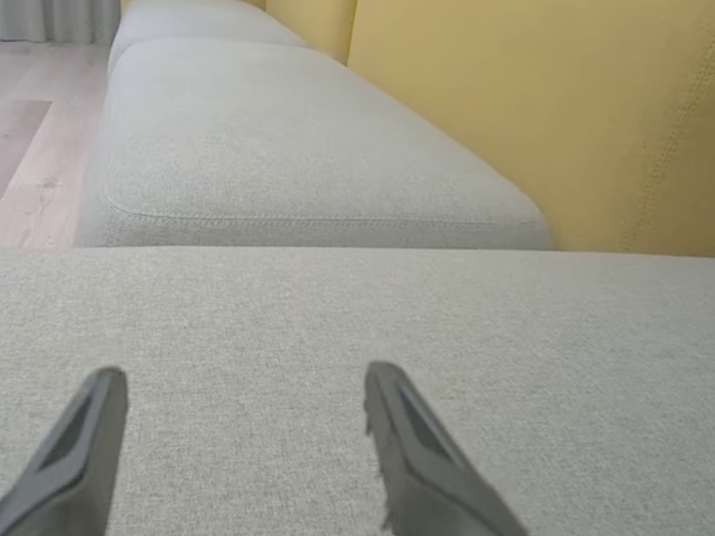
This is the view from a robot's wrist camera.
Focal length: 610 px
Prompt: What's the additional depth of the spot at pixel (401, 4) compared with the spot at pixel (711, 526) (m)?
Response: 1.067 meters

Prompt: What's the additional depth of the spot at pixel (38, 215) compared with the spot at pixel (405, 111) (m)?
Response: 0.251 meters

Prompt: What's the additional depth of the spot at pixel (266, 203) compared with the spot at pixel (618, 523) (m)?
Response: 0.379 meters

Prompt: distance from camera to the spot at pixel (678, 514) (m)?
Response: 0.291 meters

